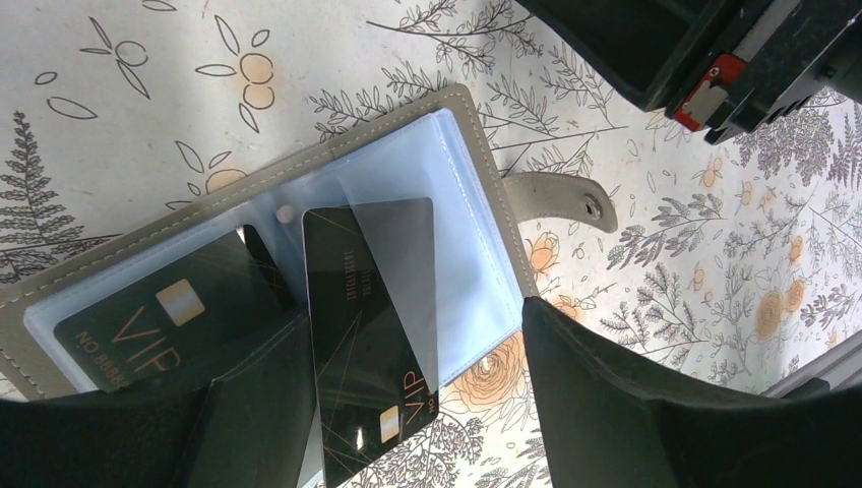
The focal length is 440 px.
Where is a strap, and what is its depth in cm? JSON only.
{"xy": [558, 195], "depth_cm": 19.9}
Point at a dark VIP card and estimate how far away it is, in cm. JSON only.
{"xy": [198, 304], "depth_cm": 12.4}
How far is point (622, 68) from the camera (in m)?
0.132
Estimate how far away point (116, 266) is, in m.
0.119
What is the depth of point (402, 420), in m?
0.151
